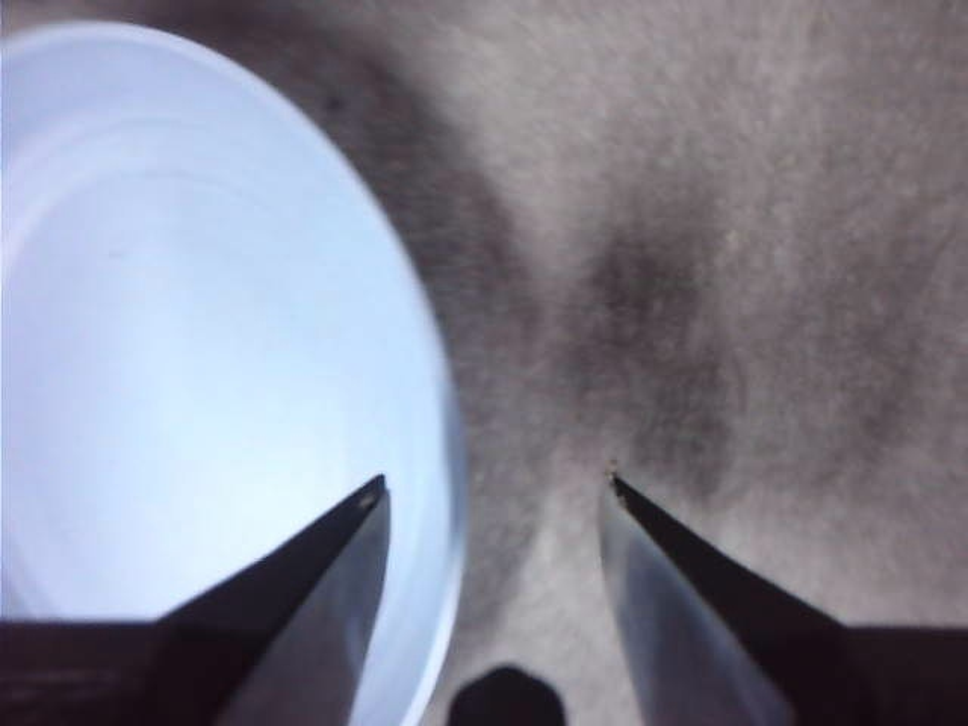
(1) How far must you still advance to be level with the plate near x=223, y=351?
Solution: ~4.7 cm
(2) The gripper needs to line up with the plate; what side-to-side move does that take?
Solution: Left 6.9 cm
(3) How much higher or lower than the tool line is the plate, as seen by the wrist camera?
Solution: Up 1.2 cm
